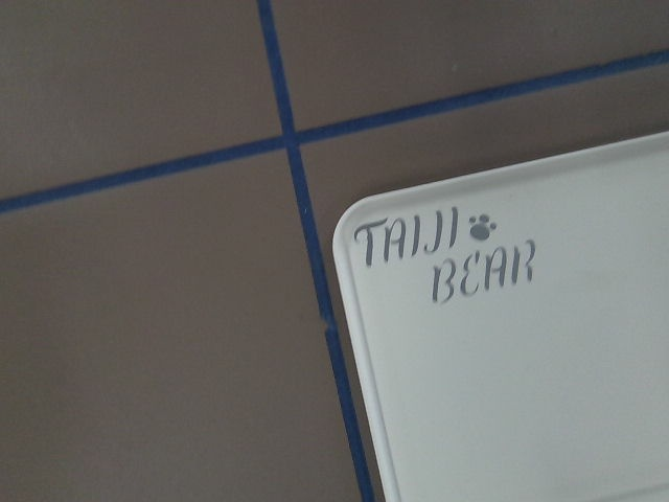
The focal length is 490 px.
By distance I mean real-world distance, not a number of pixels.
| the point at (524, 90)–the point at (321, 87) distance | 15.1 centimetres |
| the point at (524, 90) depth | 36.1 centimetres |
| distance between the point at (187, 45) and the point at (622, 290) | 37.2 centimetres |
